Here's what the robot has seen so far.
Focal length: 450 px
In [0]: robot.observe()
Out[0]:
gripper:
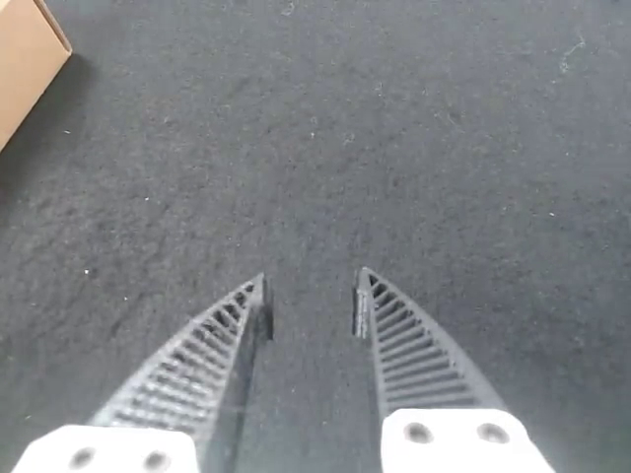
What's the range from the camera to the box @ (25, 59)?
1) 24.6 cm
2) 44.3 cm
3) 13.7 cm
1
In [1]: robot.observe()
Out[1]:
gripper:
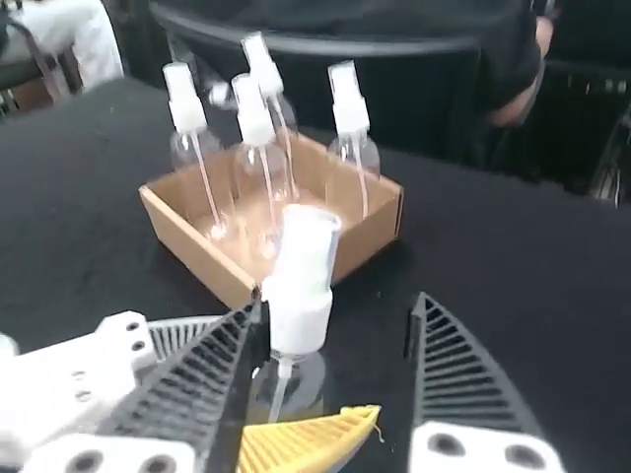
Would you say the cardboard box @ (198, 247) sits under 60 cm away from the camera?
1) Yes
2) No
1
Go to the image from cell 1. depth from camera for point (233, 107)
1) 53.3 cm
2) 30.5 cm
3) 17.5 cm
1
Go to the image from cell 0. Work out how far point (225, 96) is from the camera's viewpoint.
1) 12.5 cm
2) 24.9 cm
2
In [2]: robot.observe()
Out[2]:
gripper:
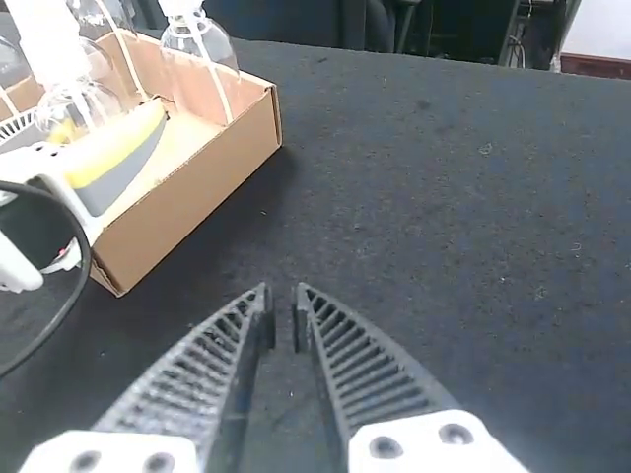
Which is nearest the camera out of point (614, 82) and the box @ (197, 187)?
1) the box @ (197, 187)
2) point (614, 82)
1
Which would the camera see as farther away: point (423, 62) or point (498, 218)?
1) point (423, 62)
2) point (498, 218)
1
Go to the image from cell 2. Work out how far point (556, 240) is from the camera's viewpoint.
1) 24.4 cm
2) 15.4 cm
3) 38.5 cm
1
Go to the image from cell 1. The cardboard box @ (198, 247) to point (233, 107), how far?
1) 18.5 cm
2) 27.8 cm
2
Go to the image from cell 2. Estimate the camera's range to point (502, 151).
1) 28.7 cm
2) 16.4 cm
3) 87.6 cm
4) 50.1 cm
1
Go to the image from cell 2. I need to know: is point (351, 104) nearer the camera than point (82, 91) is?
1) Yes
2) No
2
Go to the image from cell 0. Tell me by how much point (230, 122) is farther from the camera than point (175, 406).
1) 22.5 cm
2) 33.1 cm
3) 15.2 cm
3
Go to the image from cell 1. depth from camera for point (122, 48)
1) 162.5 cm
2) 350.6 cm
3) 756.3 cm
1
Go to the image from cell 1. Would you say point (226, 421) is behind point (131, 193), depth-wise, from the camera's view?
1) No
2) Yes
1
